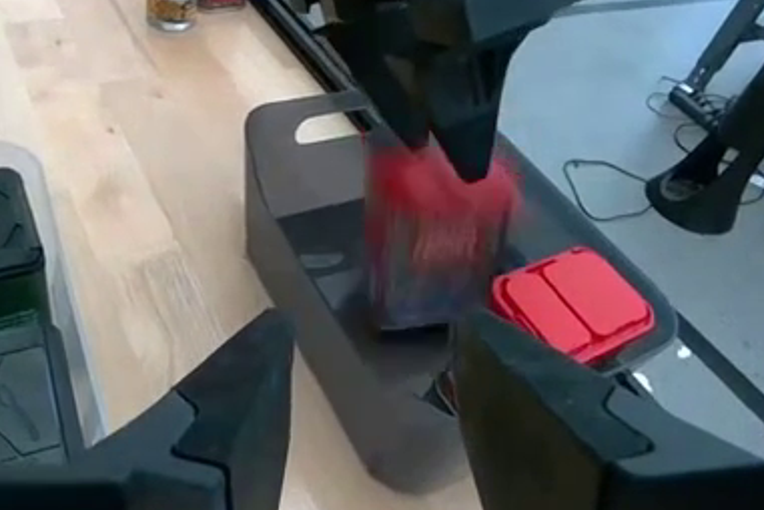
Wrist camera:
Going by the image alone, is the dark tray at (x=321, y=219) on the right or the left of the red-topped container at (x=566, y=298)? left
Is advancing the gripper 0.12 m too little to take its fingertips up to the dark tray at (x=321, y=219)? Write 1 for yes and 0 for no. 1
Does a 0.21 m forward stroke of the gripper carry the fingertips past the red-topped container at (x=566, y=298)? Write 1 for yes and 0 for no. 1
